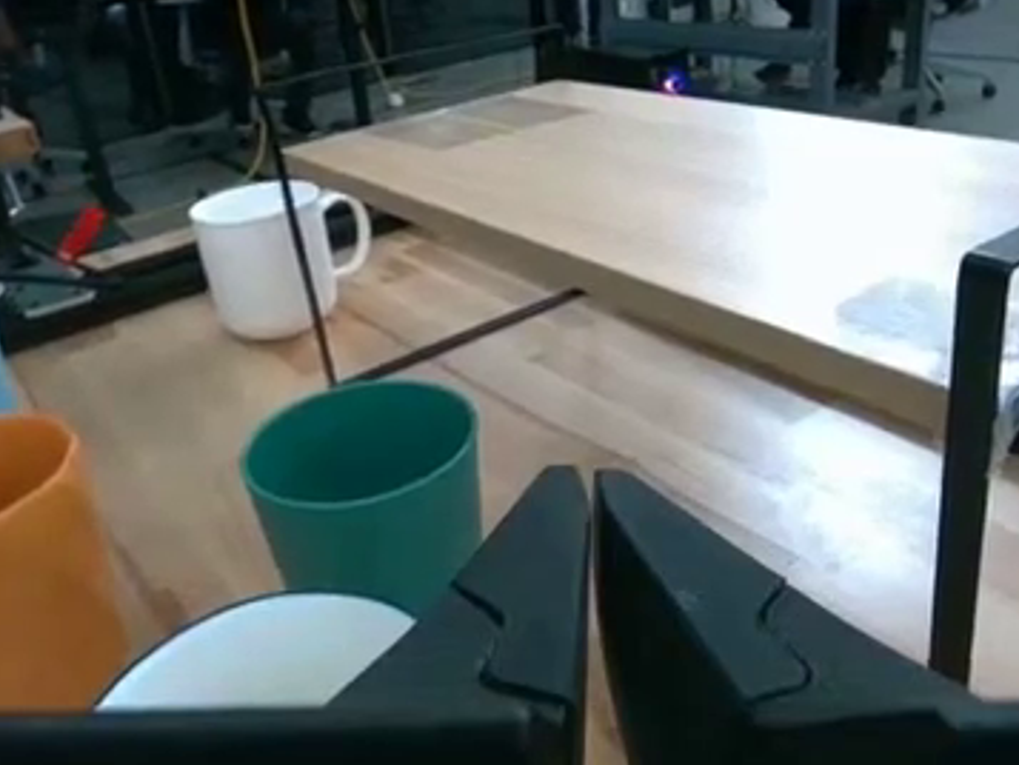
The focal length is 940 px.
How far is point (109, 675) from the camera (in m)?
0.353
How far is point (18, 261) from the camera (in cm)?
70.0
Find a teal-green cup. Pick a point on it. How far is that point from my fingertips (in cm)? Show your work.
Where the fingertips would meet: pixel (610, 502), depth ≈ 10.9 cm
Teal-green cup: pixel (363, 460), depth ≈ 34.7 cm
Forward = object depth - fingertip depth = 34.7 - 10.9 = 23.8 cm
Right of the fingertips ≈ -6.8 cm
Down from the fingertips ≈ 2.5 cm
Distance = sqrt(forward^2 + right^2 + down^2) = sqrt(23.8^2 + (-6.8)^2 + 2.5^2) = 24.9 cm
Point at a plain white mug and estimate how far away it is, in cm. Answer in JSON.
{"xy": [235, 218], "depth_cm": 59.9}
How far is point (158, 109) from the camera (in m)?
4.167
